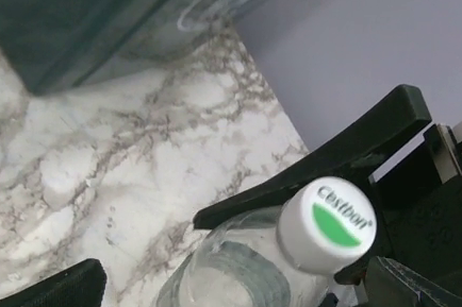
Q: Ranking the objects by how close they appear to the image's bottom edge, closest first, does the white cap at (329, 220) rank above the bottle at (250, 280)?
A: no
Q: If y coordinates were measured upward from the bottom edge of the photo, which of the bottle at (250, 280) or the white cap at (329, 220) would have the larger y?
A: the white cap
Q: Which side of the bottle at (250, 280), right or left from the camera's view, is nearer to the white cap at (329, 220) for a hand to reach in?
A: right
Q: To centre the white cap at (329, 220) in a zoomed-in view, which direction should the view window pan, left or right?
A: right
